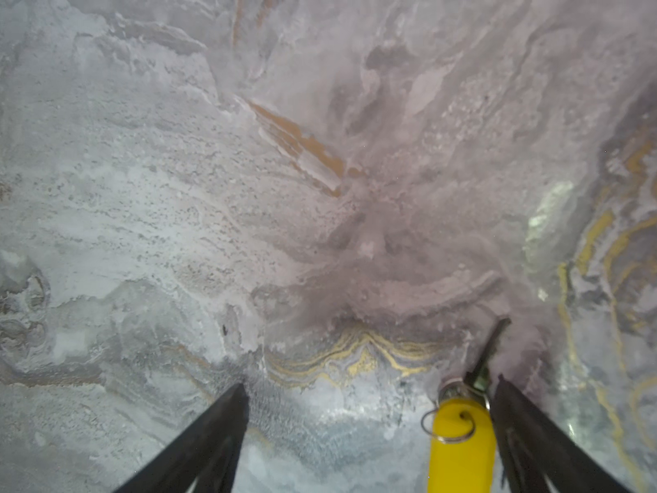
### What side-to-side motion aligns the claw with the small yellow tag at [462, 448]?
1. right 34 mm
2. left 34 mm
1

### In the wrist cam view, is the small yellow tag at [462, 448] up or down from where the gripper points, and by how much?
down 18 mm

